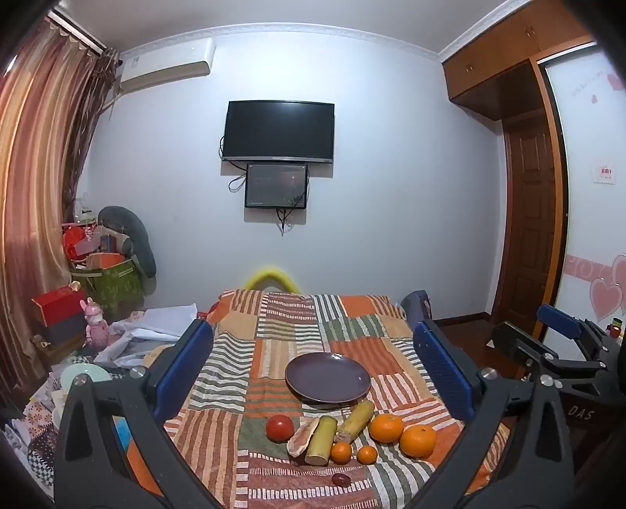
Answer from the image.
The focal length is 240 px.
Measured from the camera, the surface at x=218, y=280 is 5.2 feet away.
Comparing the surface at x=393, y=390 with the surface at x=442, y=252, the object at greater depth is the surface at x=442, y=252.
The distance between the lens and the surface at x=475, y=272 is 6.2 feet.
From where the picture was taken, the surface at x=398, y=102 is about 5.0 feet away.
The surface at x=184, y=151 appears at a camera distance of 4.7 feet.
